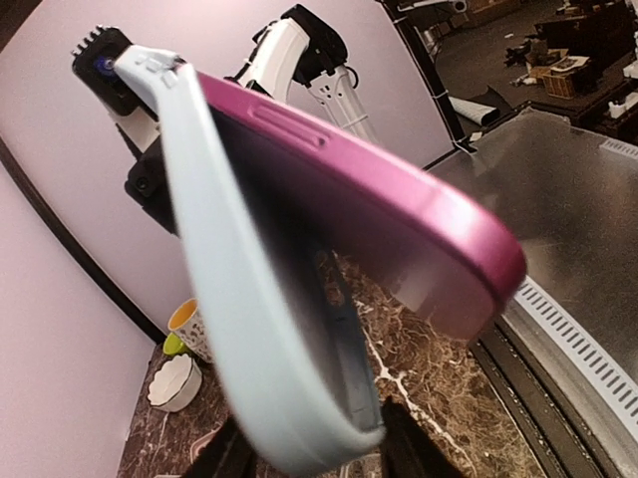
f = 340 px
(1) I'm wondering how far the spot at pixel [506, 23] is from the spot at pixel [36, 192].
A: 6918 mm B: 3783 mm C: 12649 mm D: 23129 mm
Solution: A
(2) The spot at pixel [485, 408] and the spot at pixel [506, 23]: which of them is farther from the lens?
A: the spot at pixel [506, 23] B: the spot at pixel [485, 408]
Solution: A
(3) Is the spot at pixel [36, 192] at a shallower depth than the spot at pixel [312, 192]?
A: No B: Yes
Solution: A
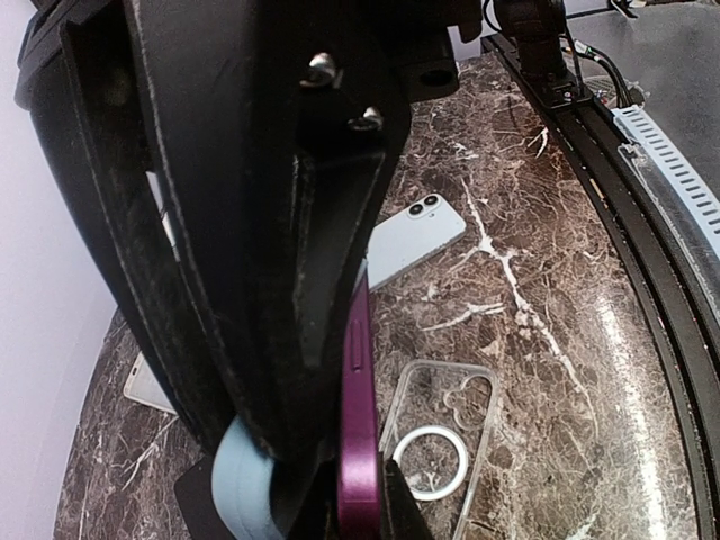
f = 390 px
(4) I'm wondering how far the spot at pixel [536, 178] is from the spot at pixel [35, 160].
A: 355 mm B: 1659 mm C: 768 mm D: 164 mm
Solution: C
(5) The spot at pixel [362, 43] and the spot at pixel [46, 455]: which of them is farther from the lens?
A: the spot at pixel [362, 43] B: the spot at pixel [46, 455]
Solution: B
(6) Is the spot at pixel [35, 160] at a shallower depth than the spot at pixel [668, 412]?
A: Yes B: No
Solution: B
